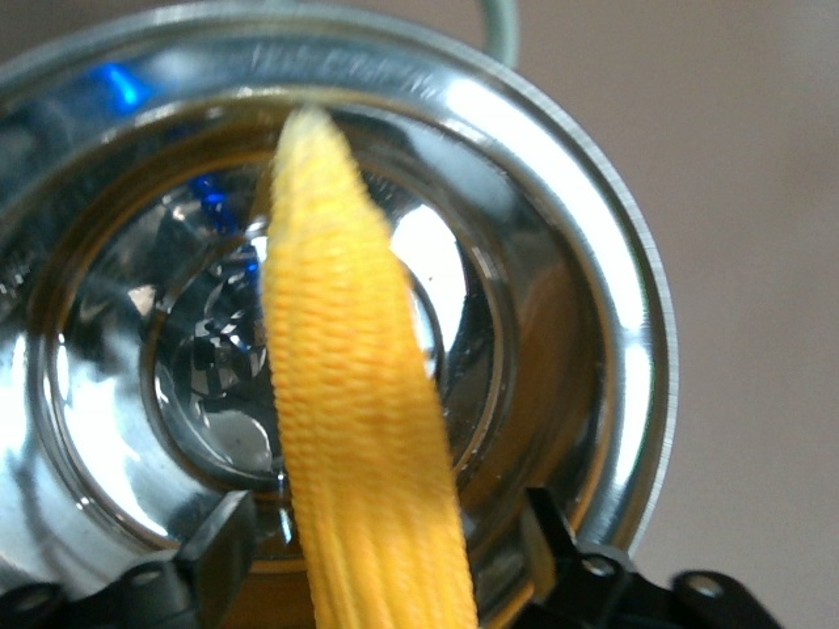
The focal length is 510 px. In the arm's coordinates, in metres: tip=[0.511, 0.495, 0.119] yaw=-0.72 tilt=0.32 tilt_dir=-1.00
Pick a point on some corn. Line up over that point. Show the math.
Corn: pixel (362, 429)
Spot straight below the gripper: (389, 501)
Error right in the picture ≈ -0.008 m
Error up in the picture ≈ 0.026 m
Picture right, in the arm's axes = (cos(yaw), sin(yaw)) = (cos(-0.72), sin(-0.72)) = (0.752, -0.659)
Picture up, in the arm's axes = (-sin(yaw), cos(yaw)) = (0.659, 0.752)
Move = error right × picture right + error up × picture up = -0.008 × (0.752, -0.659) + 0.026 × (0.659, 0.752) = (0.011, 0.025) m
Goal = tip + move = (0.511, 0.495) + (0.011, 0.025) = (0.522, 0.520) m
Distance to move = √(0.011² + 0.025²) = 0.027 m
Lined up before the move (within 0.02 m)? 0.027 ≥ 0.02, so no
